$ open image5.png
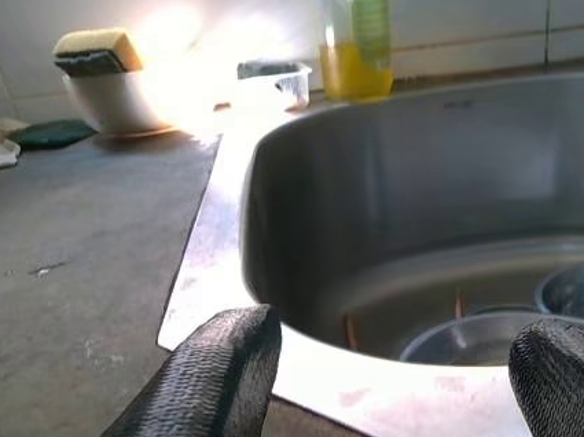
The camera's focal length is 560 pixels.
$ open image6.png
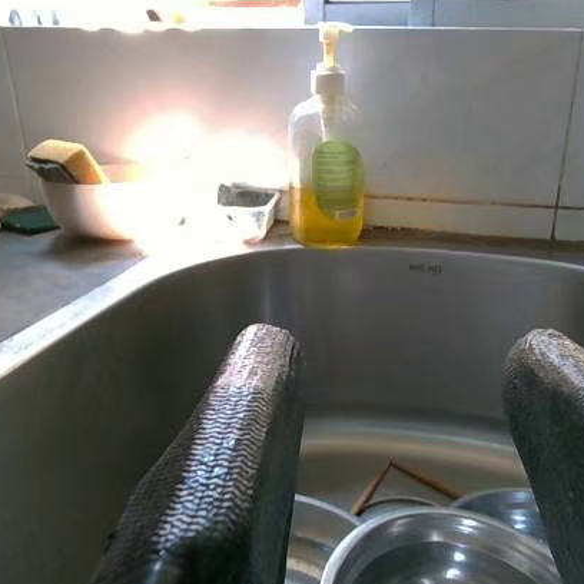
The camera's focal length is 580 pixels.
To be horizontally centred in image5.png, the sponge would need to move right.
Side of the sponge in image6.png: left.
